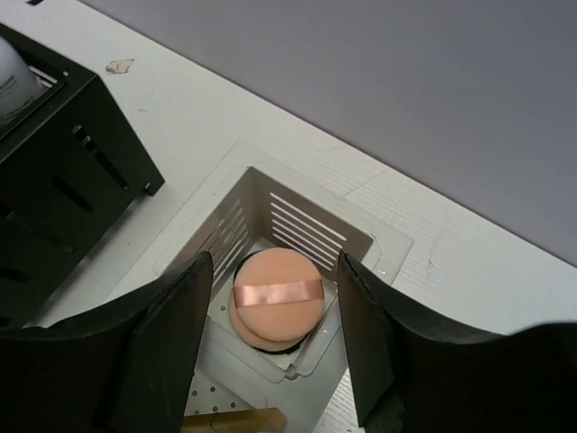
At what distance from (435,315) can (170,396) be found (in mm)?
76

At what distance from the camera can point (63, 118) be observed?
0.674 feet

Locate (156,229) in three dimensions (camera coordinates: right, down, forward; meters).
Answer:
(-0.117, 0.007, 0.311)

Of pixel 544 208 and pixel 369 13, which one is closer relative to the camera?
pixel 369 13

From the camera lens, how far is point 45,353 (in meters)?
0.048

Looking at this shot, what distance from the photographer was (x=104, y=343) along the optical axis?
0.064 meters

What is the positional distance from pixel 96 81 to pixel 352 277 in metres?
0.197

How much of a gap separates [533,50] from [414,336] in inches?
8.11

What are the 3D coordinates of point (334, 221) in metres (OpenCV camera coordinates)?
(0.023, 0.000, 0.182)

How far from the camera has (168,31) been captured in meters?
0.377

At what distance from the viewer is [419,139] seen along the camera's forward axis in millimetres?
292

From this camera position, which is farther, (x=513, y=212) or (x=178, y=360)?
(x=513, y=212)

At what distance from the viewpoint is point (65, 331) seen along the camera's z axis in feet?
0.220

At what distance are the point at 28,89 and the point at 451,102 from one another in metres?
0.277

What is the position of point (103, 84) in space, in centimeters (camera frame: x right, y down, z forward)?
(-11.6, -8.6, 21.9)

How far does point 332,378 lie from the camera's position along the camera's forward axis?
0.480ft

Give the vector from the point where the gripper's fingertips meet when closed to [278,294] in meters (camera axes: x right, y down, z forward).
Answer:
(0.000, 0.026, 0.058)

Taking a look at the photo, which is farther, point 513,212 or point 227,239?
point 513,212

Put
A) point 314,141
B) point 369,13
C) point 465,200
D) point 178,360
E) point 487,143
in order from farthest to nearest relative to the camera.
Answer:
point 314,141 → point 465,200 → point 487,143 → point 369,13 → point 178,360

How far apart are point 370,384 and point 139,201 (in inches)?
11.26

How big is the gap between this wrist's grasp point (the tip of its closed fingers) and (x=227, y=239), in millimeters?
69

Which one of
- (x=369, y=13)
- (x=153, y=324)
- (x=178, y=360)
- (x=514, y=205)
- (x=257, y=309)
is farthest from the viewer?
(x=514, y=205)

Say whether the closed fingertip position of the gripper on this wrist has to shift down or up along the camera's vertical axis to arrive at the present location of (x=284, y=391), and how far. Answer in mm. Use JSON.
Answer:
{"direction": "down", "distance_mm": 53}

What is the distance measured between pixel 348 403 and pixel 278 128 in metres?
0.254

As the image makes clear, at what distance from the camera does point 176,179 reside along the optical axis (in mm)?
332

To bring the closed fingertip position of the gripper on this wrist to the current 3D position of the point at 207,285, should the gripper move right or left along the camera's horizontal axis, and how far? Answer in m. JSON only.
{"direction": "left", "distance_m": 0.027}

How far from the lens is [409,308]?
0.291ft
